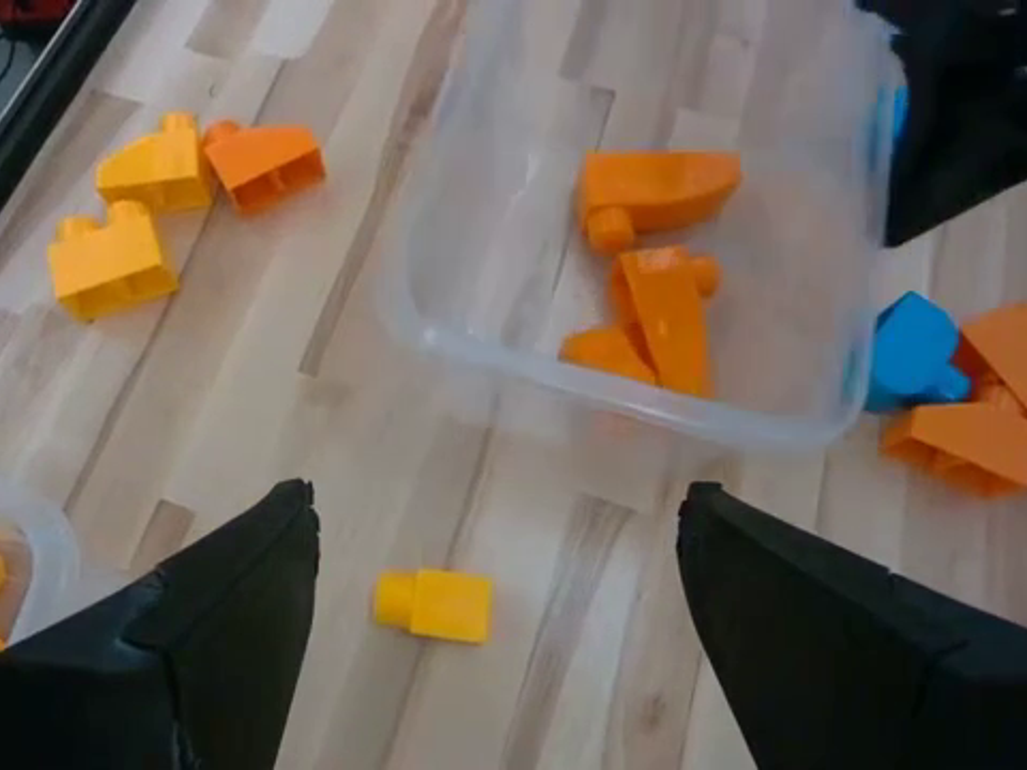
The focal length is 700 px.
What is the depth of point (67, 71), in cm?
47.8
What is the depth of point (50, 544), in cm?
23.3
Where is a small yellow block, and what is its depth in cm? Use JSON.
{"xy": [428, 599], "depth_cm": 34.0}
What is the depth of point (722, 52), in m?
0.49
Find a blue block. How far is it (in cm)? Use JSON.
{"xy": [914, 377], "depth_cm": 37.6}
